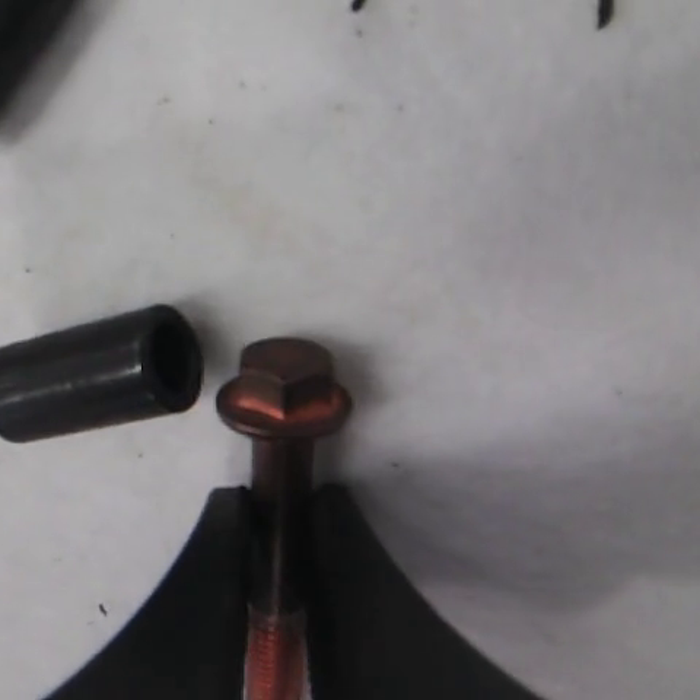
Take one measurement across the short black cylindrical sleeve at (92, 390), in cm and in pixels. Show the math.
True size ≈ 1.5 cm
Endpoints: (80, 326), (100, 427)
Apparent size = √((100 − 80)² + (427 − 326)²) = 103 px
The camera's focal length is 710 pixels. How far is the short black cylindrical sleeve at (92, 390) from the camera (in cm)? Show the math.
Depth = focal length × true size ÷ apparent size = 710 × 1.5 ÷ 103 = 10.3 cm
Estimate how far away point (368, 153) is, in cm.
9.8
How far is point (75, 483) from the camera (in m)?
0.129
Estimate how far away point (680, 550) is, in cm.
9.7
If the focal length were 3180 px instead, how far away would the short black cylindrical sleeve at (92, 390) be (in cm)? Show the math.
Depth = focal length × true size ÷ apparent size = 3180 × 1.5 ÷ 103 = 46.3 cm
